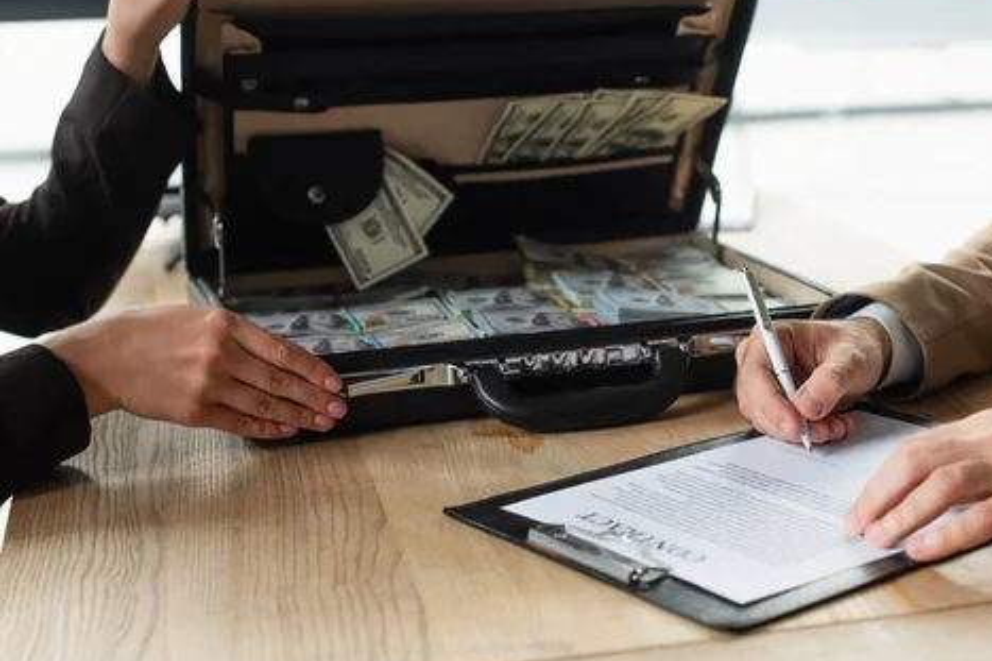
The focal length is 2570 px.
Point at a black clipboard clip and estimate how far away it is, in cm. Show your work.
Position in the image: (595, 555)
Edge pixels: (527, 532), (663, 579)
Span in pixels = √((663 - 527)² + (579 - 532)²) = 144 px
Actual span ≈ 8.2 cm
Distance = focal length × actual span / span in pixels = 2570 × 8.2 / 144 = 146.3 cm
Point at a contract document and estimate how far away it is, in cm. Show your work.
Position in the image: (733, 511)
Edge pixels: (508, 511), (946, 515)
Span in pixels = √((946 - 508)² + (515 - 511)²) = 438 px
Actual span ≈ 26.2 cm
Distance = focal length × actual span / span in pixels = 2570 × 26.2 / 438 = 153.7 cm
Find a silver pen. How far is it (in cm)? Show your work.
Position in the image: (774, 349)
Edge pixels: (744, 268), (810, 449)
Span in pixels = √((810 - 744)² + (449 - 268)²) = 193 px
Actual span ≈ 12.8 cm
Distance = focal length × actual span / span in pixels = 2570 × 12.8 / 193 = 170.4 cm
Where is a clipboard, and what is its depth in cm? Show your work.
Position in the image: (648, 570)
Edge pixels: (445, 511), (916, 566)
Span in pixels = √((916 - 445)² + (566 - 511)²) = 474 px
Actual span ≈ 26.6 cm
Distance = focal length × actual span / span in pixels = 2570 × 26.6 / 474 = 144.2 cm
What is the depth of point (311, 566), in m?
1.485
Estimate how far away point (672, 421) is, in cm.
174.6
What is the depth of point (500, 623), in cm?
140.4
